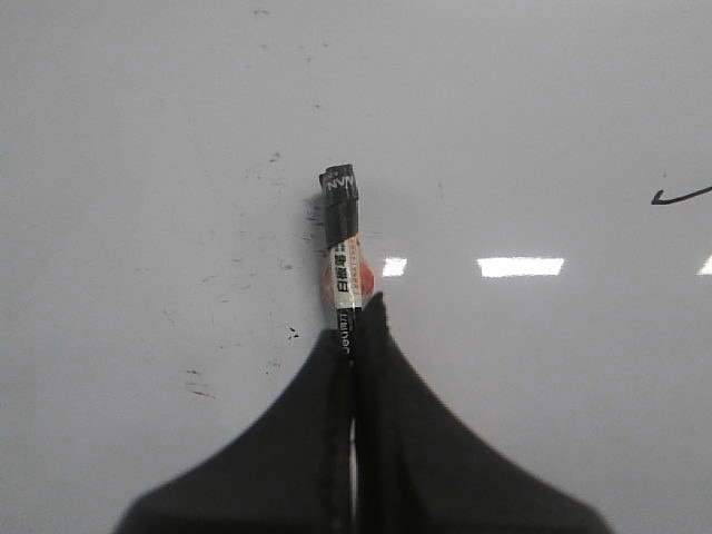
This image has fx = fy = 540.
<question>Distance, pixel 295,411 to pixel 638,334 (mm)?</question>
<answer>301mm</answer>
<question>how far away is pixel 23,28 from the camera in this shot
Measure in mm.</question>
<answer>337mm</answer>
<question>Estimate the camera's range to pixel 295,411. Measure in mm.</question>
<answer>84mm</answer>
